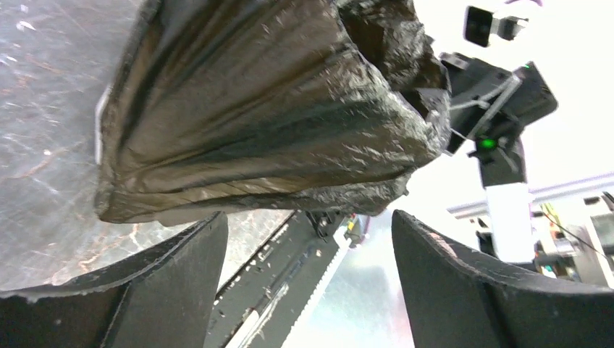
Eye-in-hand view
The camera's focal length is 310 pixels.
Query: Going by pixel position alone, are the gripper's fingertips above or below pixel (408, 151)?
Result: Below.
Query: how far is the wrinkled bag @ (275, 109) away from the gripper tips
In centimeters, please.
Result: 5.2 centimeters.
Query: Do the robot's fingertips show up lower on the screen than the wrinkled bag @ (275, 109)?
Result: Yes.
